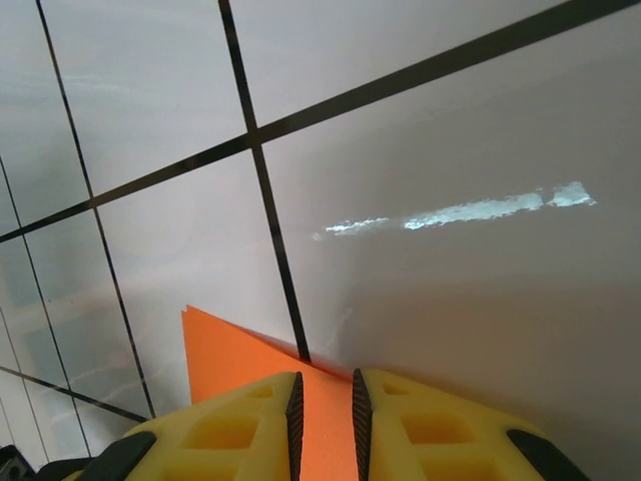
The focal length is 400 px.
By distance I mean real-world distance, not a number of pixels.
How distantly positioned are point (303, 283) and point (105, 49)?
0.105 metres

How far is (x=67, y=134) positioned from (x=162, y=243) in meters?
0.072

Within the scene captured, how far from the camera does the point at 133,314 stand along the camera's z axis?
0.162 meters

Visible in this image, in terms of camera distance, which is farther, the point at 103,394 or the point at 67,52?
the point at 103,394

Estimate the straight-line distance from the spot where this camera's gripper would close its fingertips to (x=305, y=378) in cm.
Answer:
1.5

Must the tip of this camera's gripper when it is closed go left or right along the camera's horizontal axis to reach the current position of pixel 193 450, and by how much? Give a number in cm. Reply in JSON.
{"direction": "left", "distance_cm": 2.1}

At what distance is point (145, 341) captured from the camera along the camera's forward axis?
16.1 centimetres

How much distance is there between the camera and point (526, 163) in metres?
0.065

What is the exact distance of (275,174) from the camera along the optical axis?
0.322 feet

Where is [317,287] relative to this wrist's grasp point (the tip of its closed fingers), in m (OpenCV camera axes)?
(-0.003, -0.024, 0.005)

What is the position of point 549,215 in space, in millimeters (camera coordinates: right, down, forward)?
(38, -5, 64)

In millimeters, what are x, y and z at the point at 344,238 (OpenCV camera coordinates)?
(5, -1, 90)

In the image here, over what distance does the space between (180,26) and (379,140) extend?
0.068m

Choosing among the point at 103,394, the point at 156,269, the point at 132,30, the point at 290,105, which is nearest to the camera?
the point at 290,105

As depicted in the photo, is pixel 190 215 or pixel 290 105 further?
pixel 190 215

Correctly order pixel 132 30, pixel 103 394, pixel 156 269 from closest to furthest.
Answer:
pixel 132 30
pixel 156 269
pixel 103 394

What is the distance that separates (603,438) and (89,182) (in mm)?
179

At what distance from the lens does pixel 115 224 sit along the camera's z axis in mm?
154

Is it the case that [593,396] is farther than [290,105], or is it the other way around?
[290,105]

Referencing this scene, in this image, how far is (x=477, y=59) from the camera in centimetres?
6.6

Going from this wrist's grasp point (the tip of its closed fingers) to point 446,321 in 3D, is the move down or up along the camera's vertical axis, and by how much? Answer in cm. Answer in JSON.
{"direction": "up", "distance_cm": 1.9}

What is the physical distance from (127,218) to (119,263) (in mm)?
23

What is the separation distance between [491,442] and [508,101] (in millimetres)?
54

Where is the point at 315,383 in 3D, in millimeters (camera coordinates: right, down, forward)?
(-1, 37, 105)

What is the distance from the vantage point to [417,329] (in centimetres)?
8.4

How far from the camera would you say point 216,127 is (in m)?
0.107

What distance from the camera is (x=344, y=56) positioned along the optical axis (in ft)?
0.262
